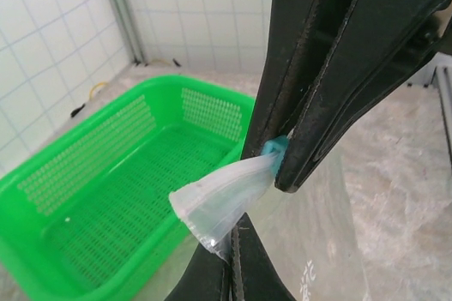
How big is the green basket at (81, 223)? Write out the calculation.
Actual span ≈ 37.3 cm
Edges: (15, 279), (247, 96)
Span in pixels = √((247 - 15)² + (279 - 96)²) = 295 px
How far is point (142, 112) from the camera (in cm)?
61.6
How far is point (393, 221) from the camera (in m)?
0.44
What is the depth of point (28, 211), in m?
0.48
